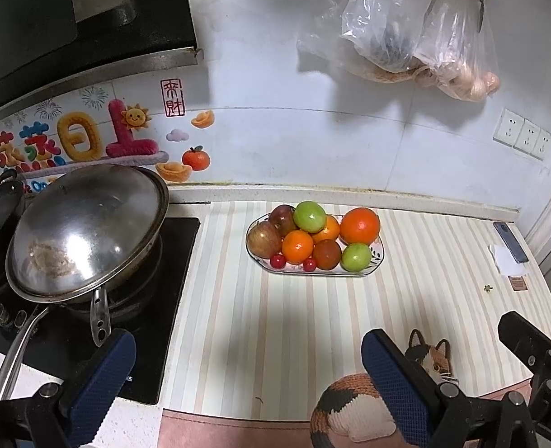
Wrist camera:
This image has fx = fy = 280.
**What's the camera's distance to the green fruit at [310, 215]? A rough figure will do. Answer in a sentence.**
The distance between the camera and the green fruit at [310, 215] comes out to 49 centimeters.

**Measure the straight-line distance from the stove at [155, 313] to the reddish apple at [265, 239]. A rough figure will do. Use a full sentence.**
The direct distance between the stove at [155, 313] and the reddish apple at [265, 239] works out to 23 centimeters.

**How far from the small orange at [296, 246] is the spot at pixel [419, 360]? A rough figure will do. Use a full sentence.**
The actual distance between the spot at pixel [419, 360] and the small orange at [296, 246] is close to 30 centimeters.

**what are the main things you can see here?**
fruit, a lidded pan, a stove, plastic bags, wall stickers

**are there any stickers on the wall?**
yes, several colorful ones

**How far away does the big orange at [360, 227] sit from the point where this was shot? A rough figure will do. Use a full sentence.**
From the viewpoint of this photo, the big orange at [360, 227] is 51 centimeters away.

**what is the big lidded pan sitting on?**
the black stove

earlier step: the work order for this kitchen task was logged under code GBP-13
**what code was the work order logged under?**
GBP-13

